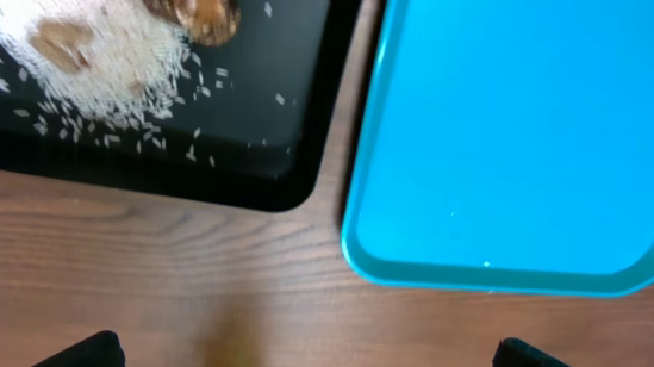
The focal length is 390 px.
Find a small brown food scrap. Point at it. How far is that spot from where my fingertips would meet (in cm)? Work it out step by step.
Where the fingertips would meet: at (306, 352), depth ≈ 9.5 cm
Small brown food scrap: at (61, 36), depth ≈ 21.2 cm
Forward = object depth − fingertip depth = 21.2 − 9.5 = 11.7 cm
Right of the fingertips ≈ -13.7 cm
Down from the fingertips ≈ -13.3 cm
Total distance = √(forward² + right² + down²) = √(11.7² + (-13.7)² + (-13.3)²) = 22.4 cm
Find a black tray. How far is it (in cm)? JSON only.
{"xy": [282, 55], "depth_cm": 23.7}
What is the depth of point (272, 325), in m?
0.343
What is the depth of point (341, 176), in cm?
28.3
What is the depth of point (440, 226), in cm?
31.1
